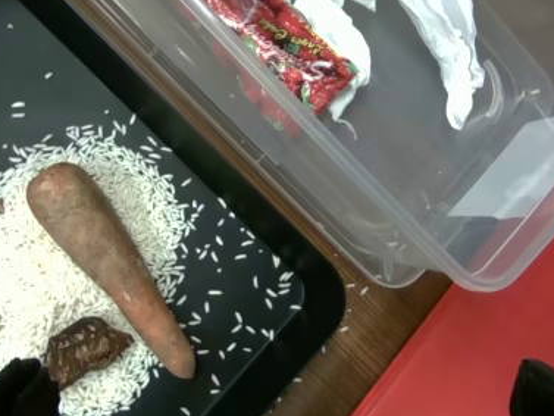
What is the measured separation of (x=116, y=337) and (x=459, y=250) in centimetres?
17.2

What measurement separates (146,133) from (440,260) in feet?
0.565

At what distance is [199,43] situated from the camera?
269 millimetres

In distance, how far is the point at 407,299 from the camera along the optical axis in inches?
11.70

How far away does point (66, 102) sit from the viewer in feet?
0.859

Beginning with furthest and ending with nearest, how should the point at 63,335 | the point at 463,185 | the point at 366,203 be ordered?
1. the point at 463,185
2. the point at 63,335
3. the point at 366,203

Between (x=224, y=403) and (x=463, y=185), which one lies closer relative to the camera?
(x=224, y=403)

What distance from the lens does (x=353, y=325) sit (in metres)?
0.288

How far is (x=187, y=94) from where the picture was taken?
0.899 feet

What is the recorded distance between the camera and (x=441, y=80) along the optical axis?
1.015ft

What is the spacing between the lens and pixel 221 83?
27.4cm

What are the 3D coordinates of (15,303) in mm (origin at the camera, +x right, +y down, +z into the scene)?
(-134, 49, 244)

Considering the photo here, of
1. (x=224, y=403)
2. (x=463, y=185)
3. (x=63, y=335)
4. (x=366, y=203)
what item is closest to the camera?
(x=366, y=203)

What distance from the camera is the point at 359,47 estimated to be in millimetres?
288

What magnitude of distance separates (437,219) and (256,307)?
0.398 ft

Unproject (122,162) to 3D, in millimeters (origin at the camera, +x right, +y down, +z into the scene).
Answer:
(-85, -25, 265)

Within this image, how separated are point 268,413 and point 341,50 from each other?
216 mm

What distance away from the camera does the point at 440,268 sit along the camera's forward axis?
0.189 meters

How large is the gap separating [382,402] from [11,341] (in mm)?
210

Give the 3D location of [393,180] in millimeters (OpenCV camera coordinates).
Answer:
(72, -17, 296)

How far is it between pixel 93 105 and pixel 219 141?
7.2 cm

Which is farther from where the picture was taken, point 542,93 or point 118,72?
point 542,93
